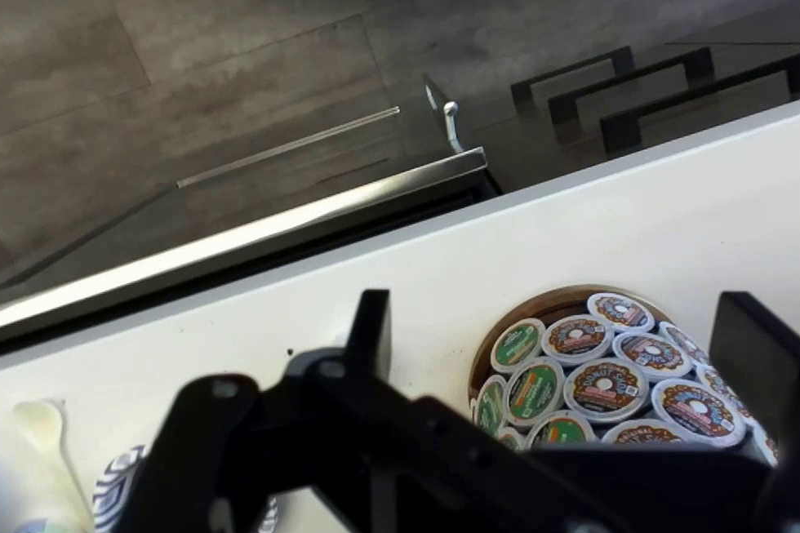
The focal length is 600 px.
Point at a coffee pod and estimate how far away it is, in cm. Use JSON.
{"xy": [606, 385], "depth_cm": 35.6}
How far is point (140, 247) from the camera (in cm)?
61.5
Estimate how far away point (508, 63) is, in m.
1.254
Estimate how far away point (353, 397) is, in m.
0.107
